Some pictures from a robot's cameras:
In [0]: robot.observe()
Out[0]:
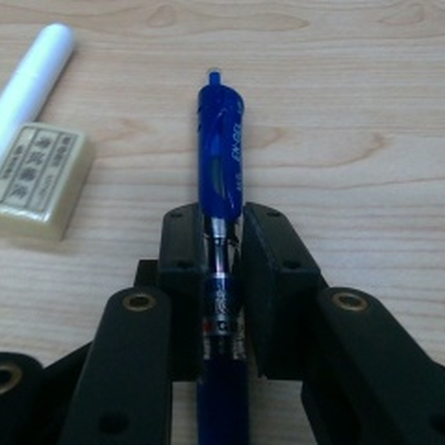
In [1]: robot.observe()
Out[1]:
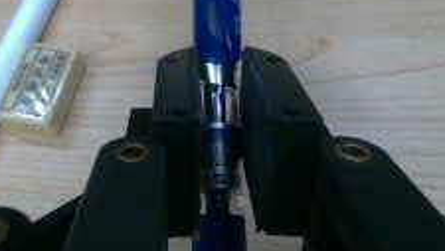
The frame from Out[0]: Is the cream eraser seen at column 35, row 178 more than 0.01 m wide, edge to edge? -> yes
